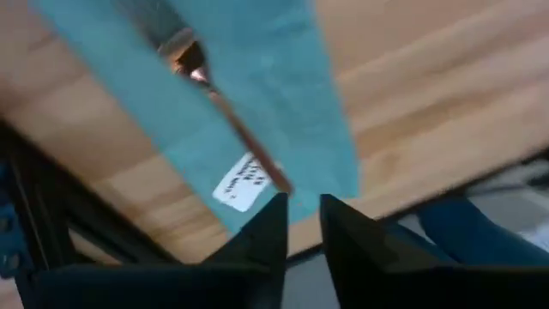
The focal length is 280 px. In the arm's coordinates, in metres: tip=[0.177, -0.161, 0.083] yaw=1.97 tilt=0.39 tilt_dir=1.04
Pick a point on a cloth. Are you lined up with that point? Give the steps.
Cloth: at (177, 117)
Going straight down, the gripper lands at: (260, 106)
Gap right in the picture ≈ -0.051 m
Gap up in the picture ≈ -0.001 m
Picture right, in the arm's axes = (cos(yaw), sin(yaw)) = (cos(1.97), sin(1.97)) = (-0.389, 0.921)
Picture up, in the arm's axes = (-sin(yaw), cos(yaw)) = (-0.921, -0.389)
Move = gap right × picture right + gap up × picture up = -0.051 × (-0.389, 0.921) + (-0.001) × (-0.921, -0.389) = (0.021, -0.047) m
New position = tip + move = (0.177, -0.161) + (0.021, -0.047) = (0.198, -0.208) m
Distance to move = √(0.021² + (-0.047)²) = 0.051 m
Lined up (within 0.02 m)? 0.051 ≥ 0.02, so no
